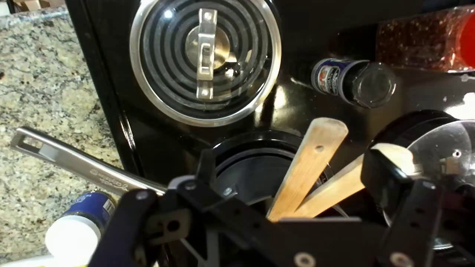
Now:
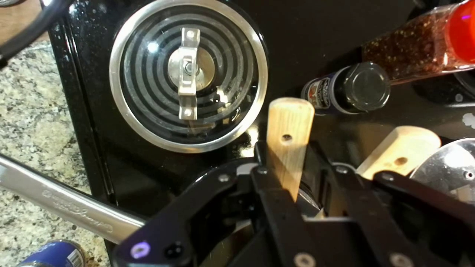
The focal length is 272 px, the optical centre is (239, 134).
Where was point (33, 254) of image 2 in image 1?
[75, 204]
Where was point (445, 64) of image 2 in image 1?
[451, 64]
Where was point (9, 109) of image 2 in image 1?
[35, 77]
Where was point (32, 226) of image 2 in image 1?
[69, 179]
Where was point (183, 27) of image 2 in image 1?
[200, 8]
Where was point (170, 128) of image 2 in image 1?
[188, 104]
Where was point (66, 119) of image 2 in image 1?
[89, 87]
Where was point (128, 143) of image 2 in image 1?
[150, 116]
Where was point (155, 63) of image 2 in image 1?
[173, 42]
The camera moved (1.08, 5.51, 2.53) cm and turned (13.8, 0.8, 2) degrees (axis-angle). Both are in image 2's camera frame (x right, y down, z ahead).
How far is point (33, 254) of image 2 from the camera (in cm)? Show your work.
Match in image 1: (75, 204)
Lens distortion: small
Corrected for the turn = (75, 204) rotated by (-13.8, -0.8, -2) degrees = (57, 288)
Parallax in y = 288 − 254 = 34 px
Pixels from centre = 288 − 134 = 154 px
Depth = (focal length × move down − pixels from centre × move ahead) ÷ parallax = (272 × 5.51 − 154 × 2.53) ÷ 34 = (1498.72 − 389.62) ÷ 34 = 1109.1 ÷ 34 = 32.6 cm
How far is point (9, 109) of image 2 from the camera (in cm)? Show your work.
Match in image 1: (35, 77)
Lens distortion: small
Corrected for the turn = (35, 77) rotated by (-13.8, -0.8, -2) degrees = (32, 150)
Parallax in y = 150 − 109 = 41 px
Pixels from centre = 150 − 134 = 16 px
Depth = (focal length × move down − pixels from centre × move ahead) ÷ parallax = (272 × 5.51 − 16 × 2.53) ÷ 41 = (1498.72 − 40.48) ÷ 41 = 1458.24 ÷ 41 = 35.6 cm
